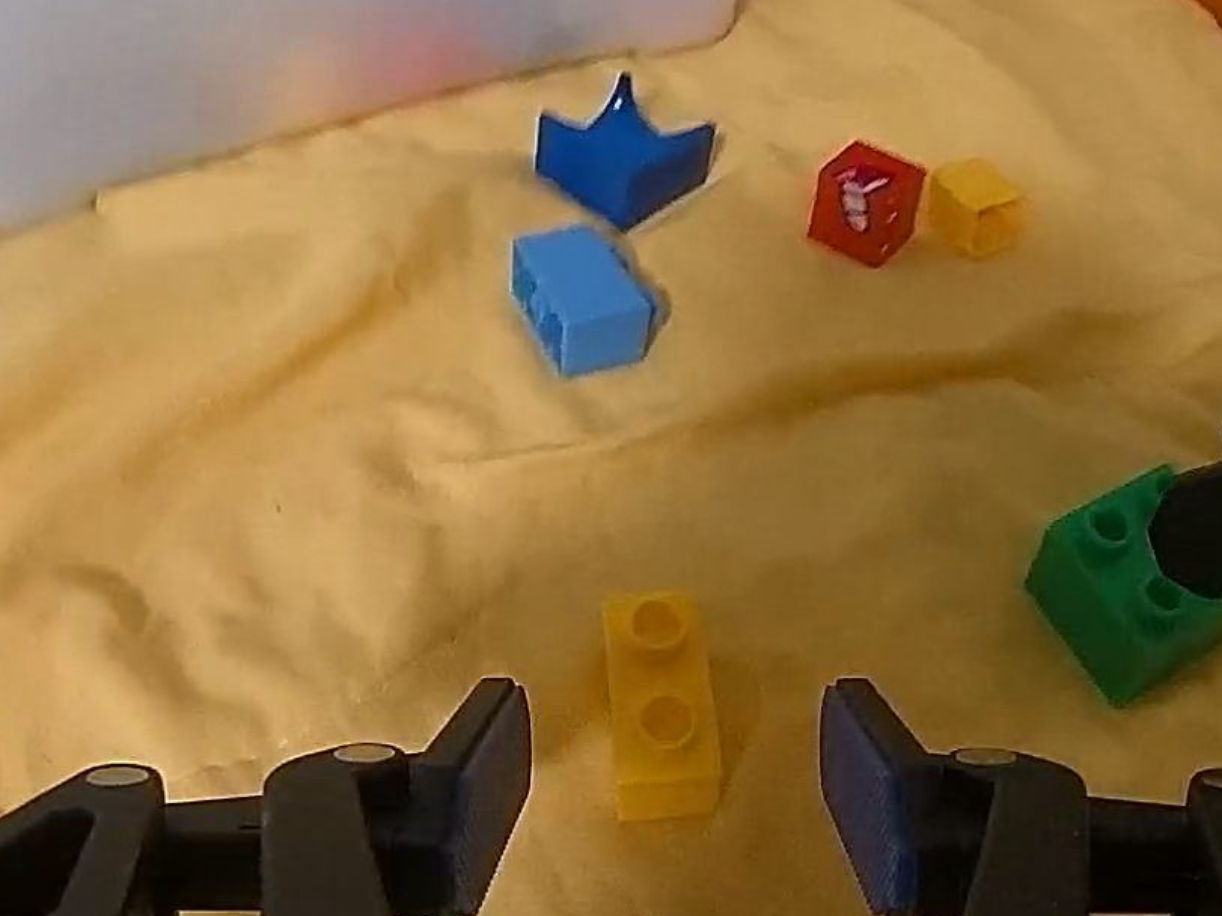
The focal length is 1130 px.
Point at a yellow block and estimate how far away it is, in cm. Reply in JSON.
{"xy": [660, 702], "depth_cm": 16.8}
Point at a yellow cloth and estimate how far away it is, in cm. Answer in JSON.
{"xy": [208, 472], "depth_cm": 21.2}
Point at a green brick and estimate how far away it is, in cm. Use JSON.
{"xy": [1096, 580], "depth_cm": 17.9}
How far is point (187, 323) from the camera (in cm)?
22.9
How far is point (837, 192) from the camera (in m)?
0.257
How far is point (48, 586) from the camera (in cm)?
18.6
